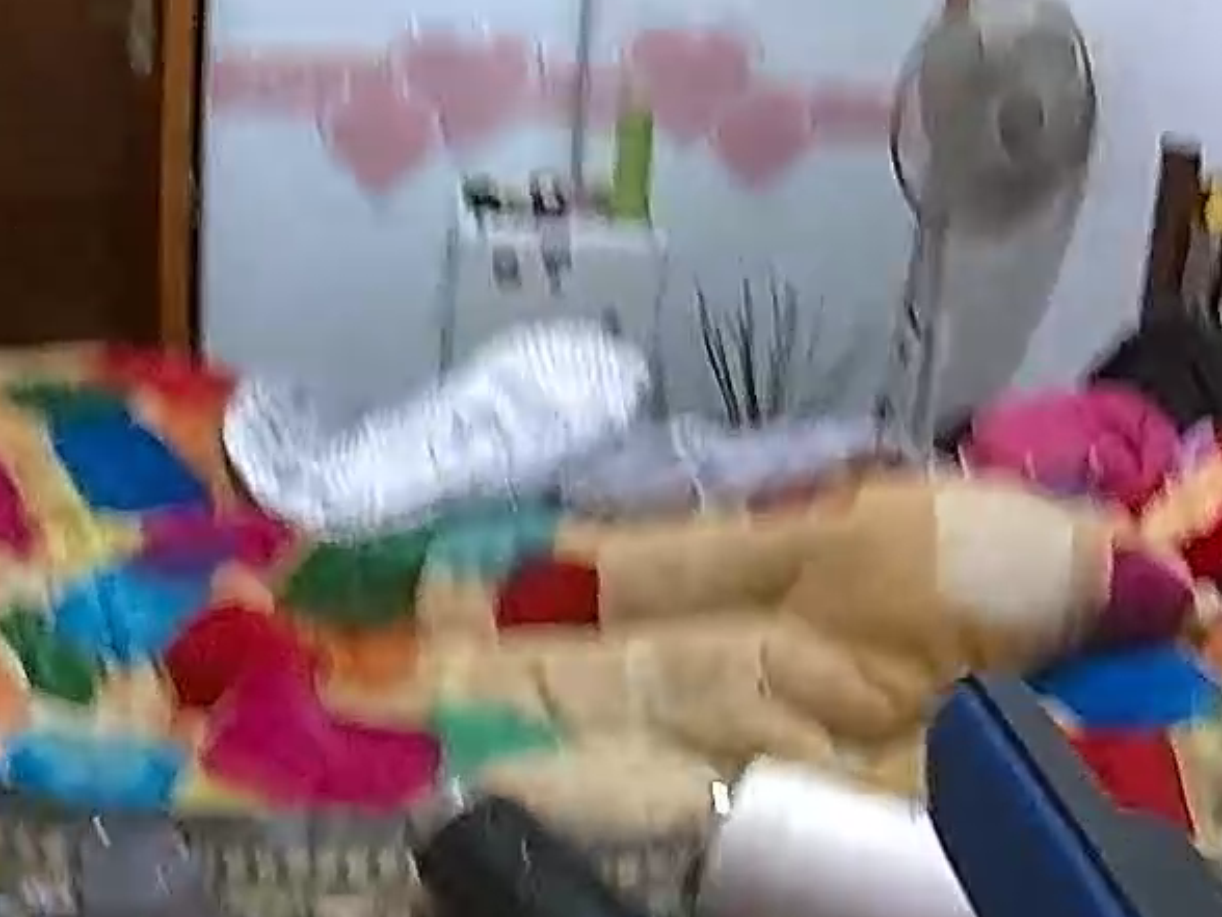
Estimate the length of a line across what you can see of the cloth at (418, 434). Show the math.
Physical size ≈ 42.4 cm
Edge pixels: (236, 471), (649, 389)
Size in pixels = √((649 - 236)² + (471 - 389)²) = 421 px
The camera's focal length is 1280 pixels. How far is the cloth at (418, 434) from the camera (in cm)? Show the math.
Depth = focal length · physical size / size in pixels = 1280 · 42.4 / 421 = 128.9 cm
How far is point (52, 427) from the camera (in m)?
1.161
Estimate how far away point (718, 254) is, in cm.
243.9
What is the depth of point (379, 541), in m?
1.058
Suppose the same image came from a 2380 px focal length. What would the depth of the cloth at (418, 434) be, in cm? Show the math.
Depth = focal length · physical size / size in pixels = 2380 · 42.4 / 421 = 239.7 cm
